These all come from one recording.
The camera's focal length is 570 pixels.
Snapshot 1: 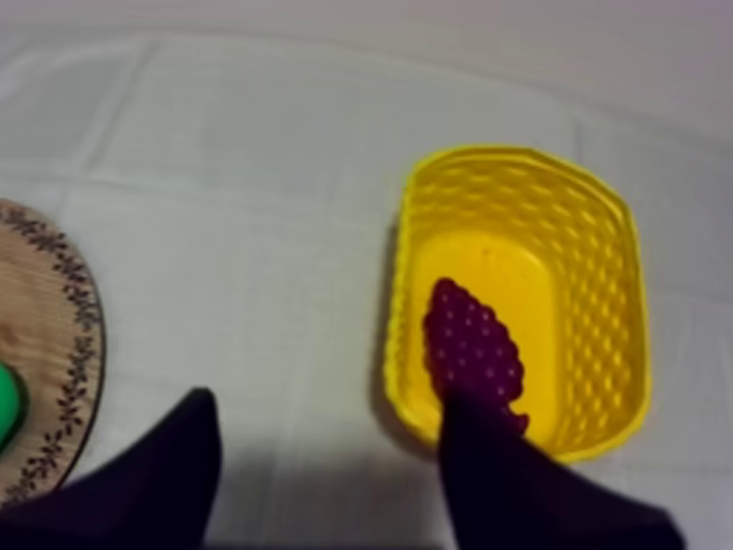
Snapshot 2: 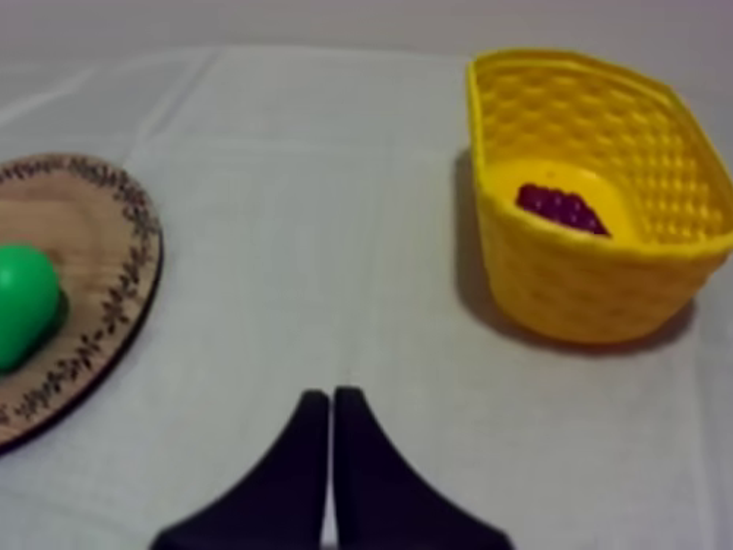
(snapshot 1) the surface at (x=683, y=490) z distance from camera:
404 mm
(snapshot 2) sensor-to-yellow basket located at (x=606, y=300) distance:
298 mm
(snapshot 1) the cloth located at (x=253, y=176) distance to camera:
481 mm
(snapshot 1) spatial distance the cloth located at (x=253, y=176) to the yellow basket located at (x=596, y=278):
296 mm
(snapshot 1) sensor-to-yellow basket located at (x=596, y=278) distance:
416 mm
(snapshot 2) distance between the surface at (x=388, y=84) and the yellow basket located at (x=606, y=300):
355 mm
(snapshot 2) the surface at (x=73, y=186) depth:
430 mm
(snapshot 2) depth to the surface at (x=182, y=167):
459 mm
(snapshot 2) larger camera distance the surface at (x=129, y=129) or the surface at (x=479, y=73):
the surface at (x=129, y=129)
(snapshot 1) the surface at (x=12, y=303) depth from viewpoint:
402 mm
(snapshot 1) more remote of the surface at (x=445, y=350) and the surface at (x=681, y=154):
the surface at (x=681, y=154)
